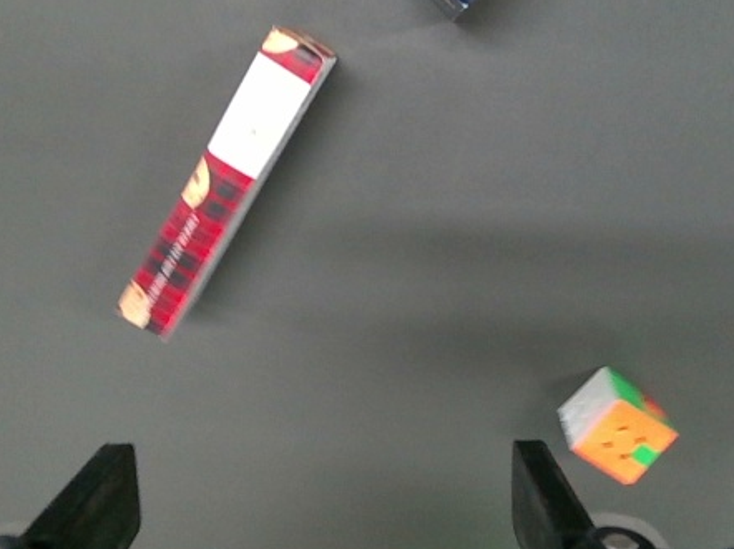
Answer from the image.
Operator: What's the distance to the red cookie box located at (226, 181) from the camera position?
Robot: Roughly 43.6 cm from the viewpoint.
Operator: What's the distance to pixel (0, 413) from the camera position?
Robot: Roughly 61.2 cm from the viewpoint.
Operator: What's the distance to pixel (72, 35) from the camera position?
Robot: Roughly 49.2 cm from the viewpoint.
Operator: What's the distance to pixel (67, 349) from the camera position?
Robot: Roughly 58.3 cm from the viewpoint.
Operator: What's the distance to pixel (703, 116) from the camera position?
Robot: Roughly 47.5 cm from the viewpoint.
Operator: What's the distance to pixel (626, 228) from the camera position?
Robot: Roughly 50.8 cm from the viewpoint.
